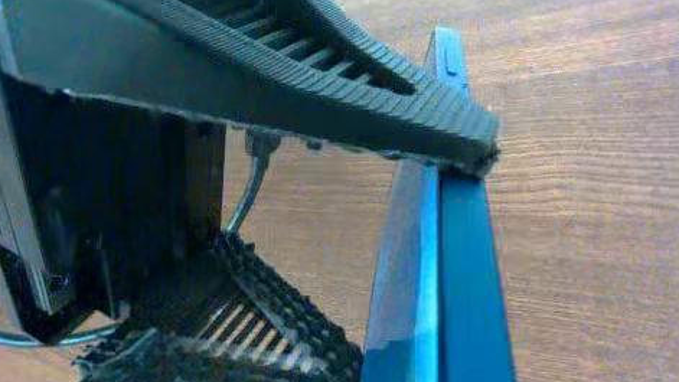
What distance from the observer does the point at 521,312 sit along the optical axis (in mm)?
278

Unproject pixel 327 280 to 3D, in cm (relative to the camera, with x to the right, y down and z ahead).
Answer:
(-0.9, 6.5, 34.3)

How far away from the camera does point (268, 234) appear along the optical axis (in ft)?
1.275

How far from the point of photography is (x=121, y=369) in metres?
0.071

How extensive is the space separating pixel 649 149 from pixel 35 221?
1.037 feet

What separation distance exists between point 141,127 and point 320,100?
5.6 centimetres

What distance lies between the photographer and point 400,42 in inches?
16.80

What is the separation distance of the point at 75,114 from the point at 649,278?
0.280 meters

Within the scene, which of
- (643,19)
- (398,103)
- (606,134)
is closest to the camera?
(398,103)

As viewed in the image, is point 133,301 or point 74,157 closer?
point 74,157

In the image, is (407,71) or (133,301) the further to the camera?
(133,301)

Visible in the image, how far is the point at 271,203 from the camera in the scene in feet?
1.325

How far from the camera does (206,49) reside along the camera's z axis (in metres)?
0.072

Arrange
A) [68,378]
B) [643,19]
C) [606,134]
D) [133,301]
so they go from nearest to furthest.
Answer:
1. [133,301]
2. [606,134]
3. [643,19]
4. [68,378]

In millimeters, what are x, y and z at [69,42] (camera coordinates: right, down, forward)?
(-42, -23, 68)

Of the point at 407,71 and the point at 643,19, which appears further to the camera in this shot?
the point at 643,19

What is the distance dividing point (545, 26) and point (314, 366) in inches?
13.16

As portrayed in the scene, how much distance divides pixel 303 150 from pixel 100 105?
0.324 m

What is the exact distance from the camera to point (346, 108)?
77mm

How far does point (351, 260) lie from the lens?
0.343 metres

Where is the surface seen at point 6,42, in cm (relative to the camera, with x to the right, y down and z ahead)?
(-5.2, -2.3, 6.8)

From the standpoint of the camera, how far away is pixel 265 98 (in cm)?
7.6

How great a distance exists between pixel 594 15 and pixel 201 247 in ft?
1.096
